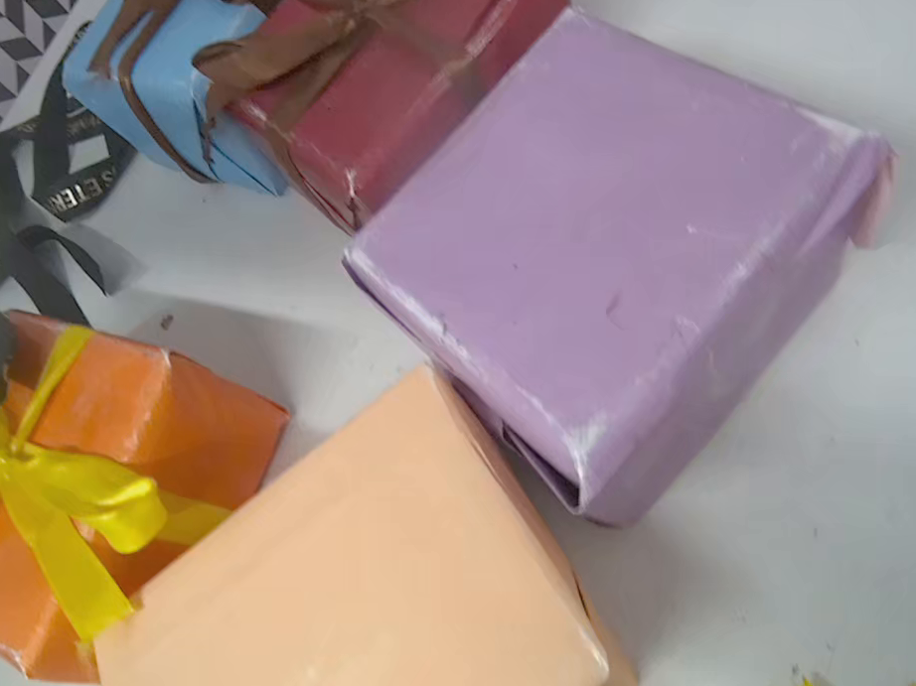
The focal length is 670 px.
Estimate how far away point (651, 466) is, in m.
0.226
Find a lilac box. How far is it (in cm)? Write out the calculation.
Location: (608, 250)
Edges: (473, 404), (763, 90)
Apparent size = √((763 − 473)² + (404 − 90)²) = 427 px
True size ≈ 13.4 cm
Distance from the camera = focal length × true size / apparent size = 670 × 13.4 / 427 = 21.0 cm
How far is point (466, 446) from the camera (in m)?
0.228
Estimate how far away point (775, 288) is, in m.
0.212
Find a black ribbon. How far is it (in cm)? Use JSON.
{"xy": [65, 192], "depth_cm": 47.8}
